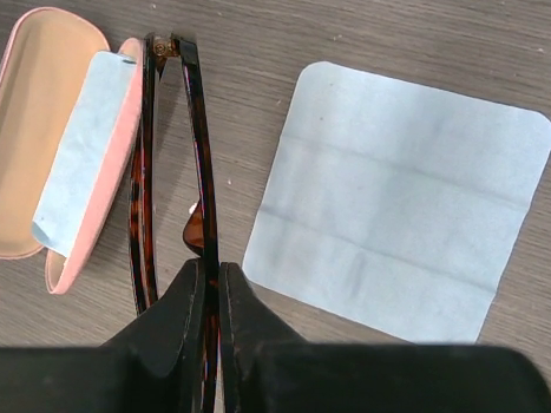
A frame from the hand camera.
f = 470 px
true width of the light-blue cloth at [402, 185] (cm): 13.5
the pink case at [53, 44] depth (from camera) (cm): 27.5
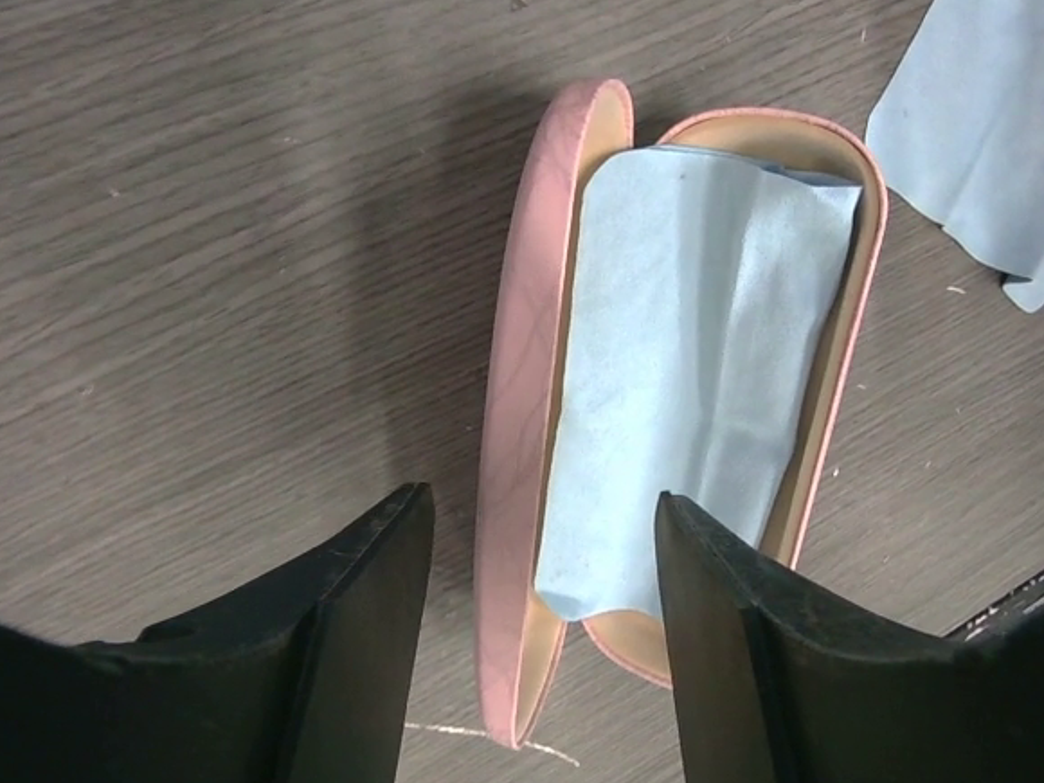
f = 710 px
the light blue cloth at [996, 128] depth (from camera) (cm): 22.8
